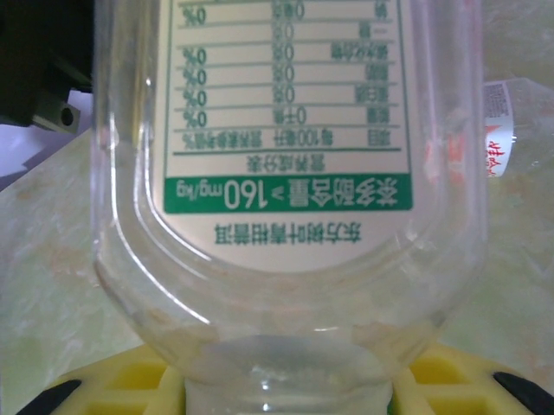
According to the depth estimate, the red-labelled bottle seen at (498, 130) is 0.22 metres from the camera.
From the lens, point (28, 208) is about 0.46 metres away.
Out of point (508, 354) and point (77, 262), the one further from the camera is point (77, 262).
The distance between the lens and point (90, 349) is 0.30 metres.
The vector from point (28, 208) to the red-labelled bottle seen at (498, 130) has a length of 0.55 metres.
